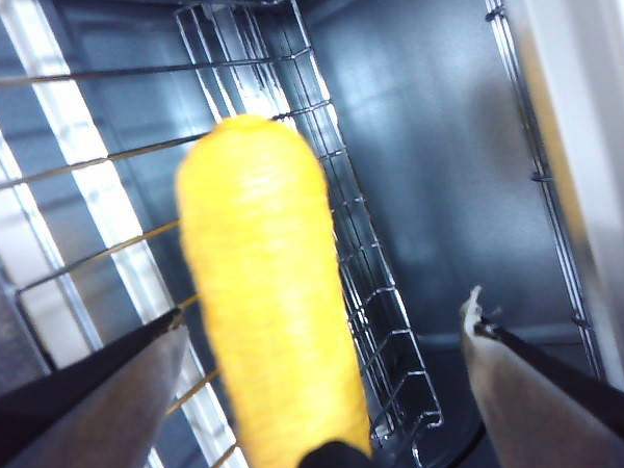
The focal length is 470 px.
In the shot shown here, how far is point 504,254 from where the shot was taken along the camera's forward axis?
0.30 m

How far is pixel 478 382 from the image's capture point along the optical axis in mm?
103

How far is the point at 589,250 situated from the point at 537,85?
0.04 metres

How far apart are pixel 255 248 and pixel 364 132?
0.697 ft

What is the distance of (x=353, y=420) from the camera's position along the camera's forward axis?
0.373ft

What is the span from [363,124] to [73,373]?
0.26 metres

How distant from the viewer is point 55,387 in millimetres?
81

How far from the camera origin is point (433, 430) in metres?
0.06

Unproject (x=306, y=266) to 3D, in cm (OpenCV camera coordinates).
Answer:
(-0.1, 0.8, 11.7)

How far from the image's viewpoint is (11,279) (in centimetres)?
16.3

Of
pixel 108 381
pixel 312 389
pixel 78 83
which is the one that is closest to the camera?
pixel 108 381

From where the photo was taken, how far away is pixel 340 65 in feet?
0.99

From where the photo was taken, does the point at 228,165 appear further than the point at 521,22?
Yes

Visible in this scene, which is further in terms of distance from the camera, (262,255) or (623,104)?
(262,255)

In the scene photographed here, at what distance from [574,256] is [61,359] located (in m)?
0.17

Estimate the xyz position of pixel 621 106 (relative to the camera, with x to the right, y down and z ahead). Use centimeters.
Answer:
(6.0, -2.5, 9.0)

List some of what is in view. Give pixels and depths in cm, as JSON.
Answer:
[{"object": "corn", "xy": [267, 315], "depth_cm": 11.5}]

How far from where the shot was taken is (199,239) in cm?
12.0
